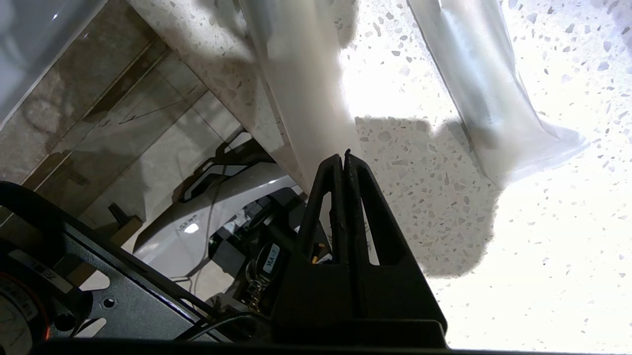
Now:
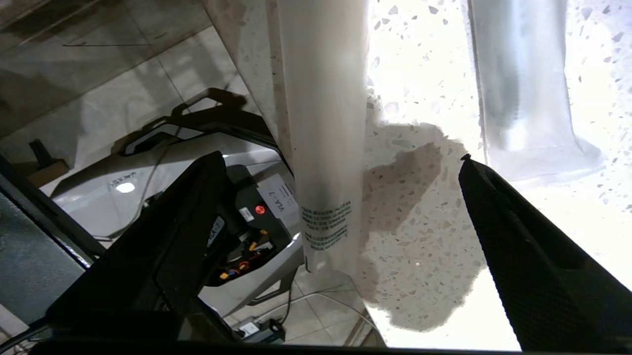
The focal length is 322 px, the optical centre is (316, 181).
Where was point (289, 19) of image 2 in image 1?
[281, 97]
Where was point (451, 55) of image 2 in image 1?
[422, 83]
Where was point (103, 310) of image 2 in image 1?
on the gripper
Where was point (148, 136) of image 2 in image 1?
[200, 180]
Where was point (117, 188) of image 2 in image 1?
[185, 231]
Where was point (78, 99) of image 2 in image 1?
[137, 161]
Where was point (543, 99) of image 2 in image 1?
[507, 104]
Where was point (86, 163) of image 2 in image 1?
[154, 215]
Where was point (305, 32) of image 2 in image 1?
[296, 102]
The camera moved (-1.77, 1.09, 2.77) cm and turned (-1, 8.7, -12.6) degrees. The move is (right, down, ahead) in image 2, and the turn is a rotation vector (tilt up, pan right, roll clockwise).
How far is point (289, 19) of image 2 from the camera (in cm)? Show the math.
In image 1: (281, 97)
Lens distortion: small
Corrected for the turn = (281, 97) rotated by (1, -8.7, 12.6) degrees = (251, 78)
Shift in y = 78 - 19 = 59 px
Pixels from centre = 78 - 181 = -103 px
Depth = (focal length × move down - pixels from centre × move ahead) / shift = (322 × 1.09 - (-103) × 2.77) / 59 = (350.98 - (-285.31)) / 59 = 636.29 / 59 = 10.8 cm
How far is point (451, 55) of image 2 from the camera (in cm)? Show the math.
In image 1: (422, 83)
Lens distortion: small
Corrected for the turn = (422, 83) rotated by (1, -8.7, 12.6) degrees = (389, 100)
Shift in x = 389 - 451 = -62 px
Pixels from centre = 389 - 316 = 73 px
Depth = (focal length × move right - pixels from centre × move ahead) / shift = (322 × (-1.77) - 73 × 2.77) / (-62) = (-569.94 - 202.21) / (-62) = -772.15 / (-62) = 12.5 cm
